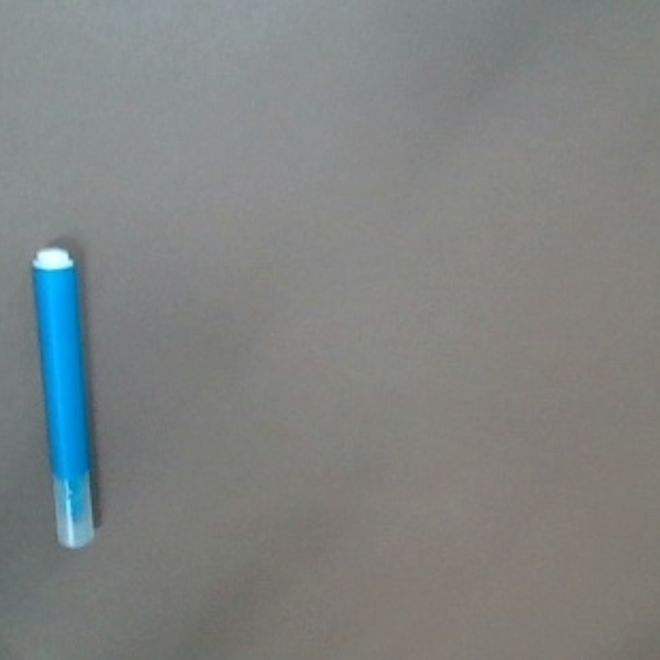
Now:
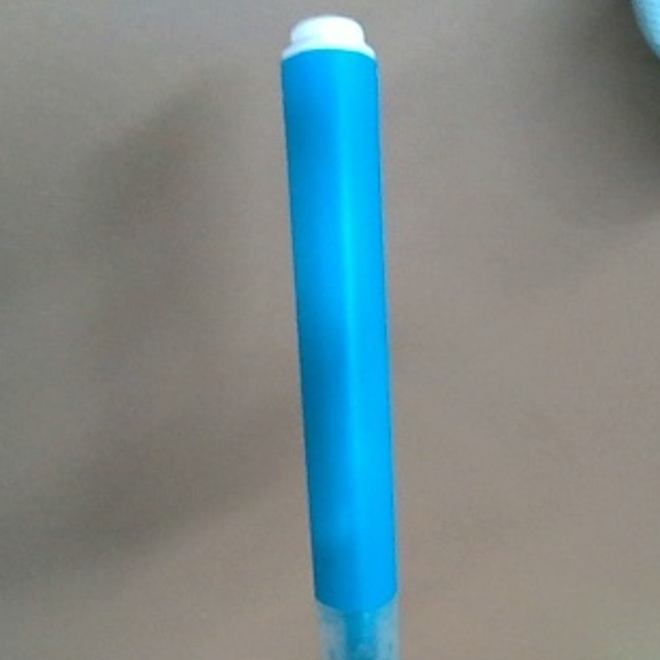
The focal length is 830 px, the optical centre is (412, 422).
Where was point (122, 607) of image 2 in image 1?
[346, 336]
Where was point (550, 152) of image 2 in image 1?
out of view
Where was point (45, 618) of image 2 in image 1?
[292, 353]
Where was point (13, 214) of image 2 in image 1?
out of view
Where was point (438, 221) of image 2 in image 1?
out of view
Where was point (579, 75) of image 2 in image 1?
out of view
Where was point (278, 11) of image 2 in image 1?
out of view
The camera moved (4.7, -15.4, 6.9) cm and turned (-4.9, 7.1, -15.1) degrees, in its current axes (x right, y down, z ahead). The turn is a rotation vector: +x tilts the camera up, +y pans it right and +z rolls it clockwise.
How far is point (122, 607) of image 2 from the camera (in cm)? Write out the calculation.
Same point in image 1: (346, 336)
Lens distortion: small
With the camera's turn undone = (346, 336) rotated by (4.9, -7.1, 15.1) degrees = (276, 234)
Disparity in y = 234 - 607 = -373 px
Pixels from centre = 234 - 422 = -188 px
Depth = (focal length · move down - pixels from centre · move ahead) / disparity = (830 · (-15.4) - (-188) · 6.9) / (-373) = (-12782 - (-1297.2)) / (-373) = -11484.8 / (-373) = 30.8 cm
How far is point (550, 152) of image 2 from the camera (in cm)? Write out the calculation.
Same point in image 1: out of view, so can't triangulate
Depth ≈ 26.4 cm
